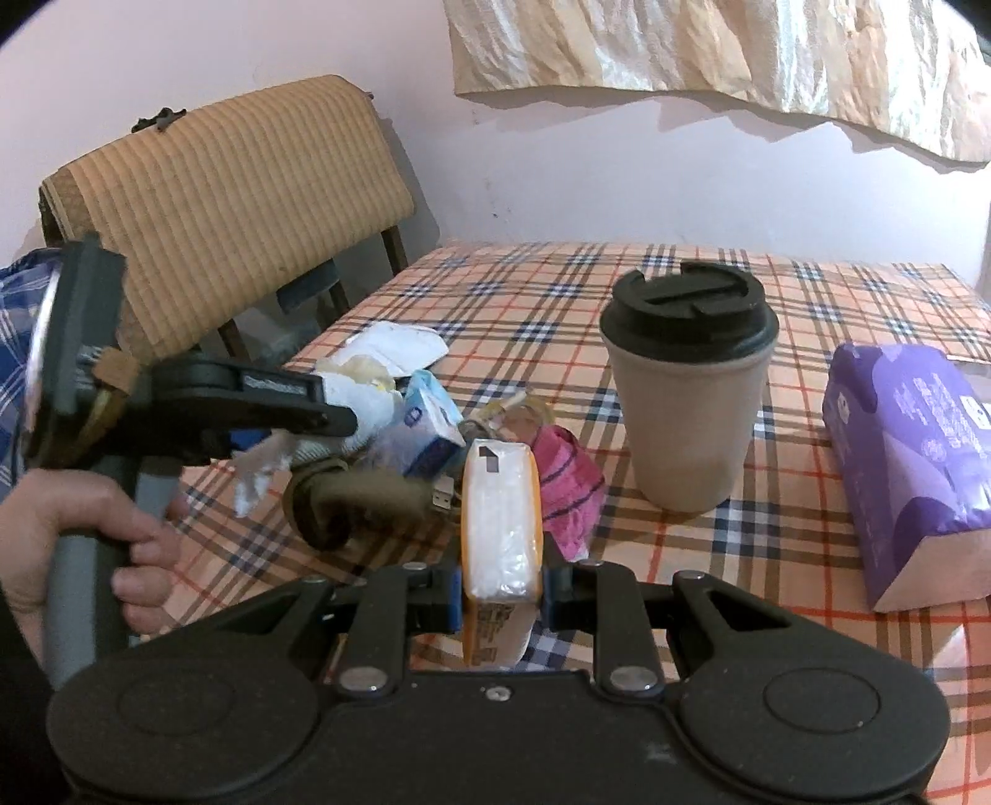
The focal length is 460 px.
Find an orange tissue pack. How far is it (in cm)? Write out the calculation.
Location: (500, 527)
Endpoints: (461, 553), (542, 553)
Apparent size = 542 − 461 = 81 px
Real size ≈ 2.0 cm
Distance = focal length × real size / apparent size = 460 × 2.0 / 81 = 11.4 cm
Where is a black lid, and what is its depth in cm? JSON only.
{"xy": [690, 328], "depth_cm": 17.0}
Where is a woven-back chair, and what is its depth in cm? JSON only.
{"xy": [236, 205], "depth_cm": 68.5}
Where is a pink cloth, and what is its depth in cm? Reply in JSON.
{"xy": [567, 490], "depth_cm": 19.7}
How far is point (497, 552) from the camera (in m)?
0.111
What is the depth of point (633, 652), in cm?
6.2
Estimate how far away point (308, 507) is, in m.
0.246
